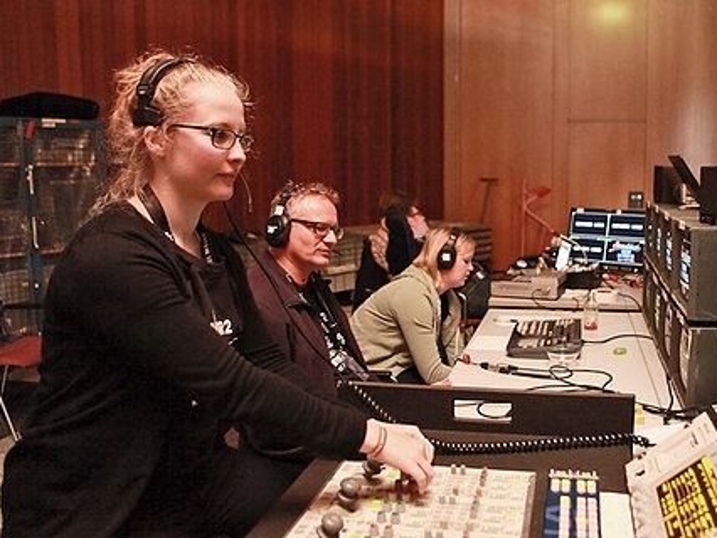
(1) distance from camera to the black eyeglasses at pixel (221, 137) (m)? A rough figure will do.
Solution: Estimated at 1.9 meters.
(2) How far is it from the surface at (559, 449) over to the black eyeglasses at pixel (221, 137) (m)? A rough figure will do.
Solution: approx 0.8 meters
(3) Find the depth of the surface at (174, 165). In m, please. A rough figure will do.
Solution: Its depth is about 1.9 meters.
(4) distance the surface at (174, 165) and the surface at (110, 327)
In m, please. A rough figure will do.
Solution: roughly 0.3 meters
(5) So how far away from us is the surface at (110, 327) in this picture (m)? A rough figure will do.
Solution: About 1.7 meters from the camera.
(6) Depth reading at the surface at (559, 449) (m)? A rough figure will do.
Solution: Maybe 1.9 meters.
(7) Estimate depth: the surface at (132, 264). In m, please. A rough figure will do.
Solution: It's 1.7 meters away.
